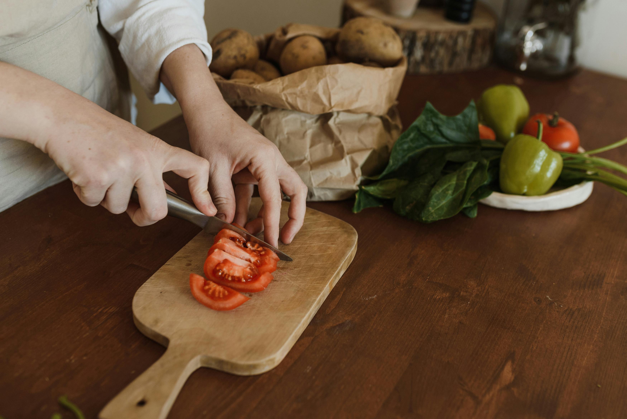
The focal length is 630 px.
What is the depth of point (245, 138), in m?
0.701
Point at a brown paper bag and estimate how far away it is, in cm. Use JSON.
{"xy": [322, 114], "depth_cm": 79.5}
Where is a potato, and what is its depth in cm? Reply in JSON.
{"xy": [368, 42], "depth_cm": 84.6}
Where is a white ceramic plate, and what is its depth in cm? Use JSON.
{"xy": [541, 200], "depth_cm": 79.2}
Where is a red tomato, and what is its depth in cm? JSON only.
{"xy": [236, 272], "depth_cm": 65.4}
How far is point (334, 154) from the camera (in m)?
0.791
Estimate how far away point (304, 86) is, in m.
0.764
